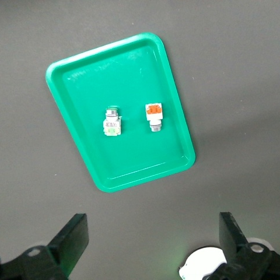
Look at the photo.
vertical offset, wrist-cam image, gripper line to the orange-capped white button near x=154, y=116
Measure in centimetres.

up 9.1

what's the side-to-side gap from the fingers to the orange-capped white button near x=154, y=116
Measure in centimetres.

left 2.4

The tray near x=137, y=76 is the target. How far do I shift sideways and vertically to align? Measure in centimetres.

left 6.1, up 18.3

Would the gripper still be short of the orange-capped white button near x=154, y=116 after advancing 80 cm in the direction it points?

No.

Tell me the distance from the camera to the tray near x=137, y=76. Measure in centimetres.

52.1

